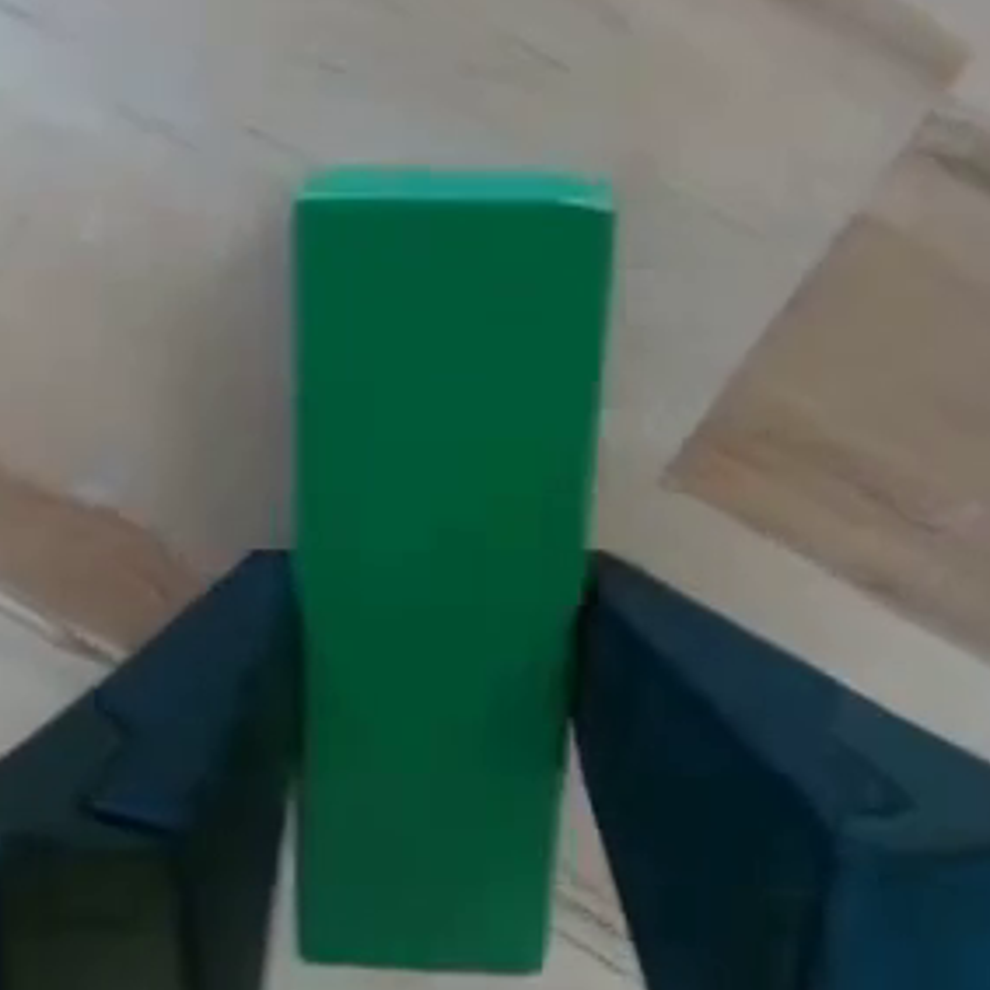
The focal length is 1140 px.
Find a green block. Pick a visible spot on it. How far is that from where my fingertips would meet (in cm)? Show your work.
Where the fingertips would meet: at (446, 592), depth ≈ 10.9 cm
Green block: at (453, 260), depth ≈ 8.0 cm
Ahead = object depth - fingertip depth = 8.0 - 10.9 = -2.9 cm
Right of the fingertips ≈ -0.2 cm
Down from the fingertips ≈ -2.8 cm
Total distance = √(ahead² + right² + down²) = √((-2.9)² + (-0.2)² + (-2.8)²) = 4.0 cm
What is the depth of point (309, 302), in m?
0.082
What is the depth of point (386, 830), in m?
0.094
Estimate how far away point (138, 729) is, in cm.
7.0
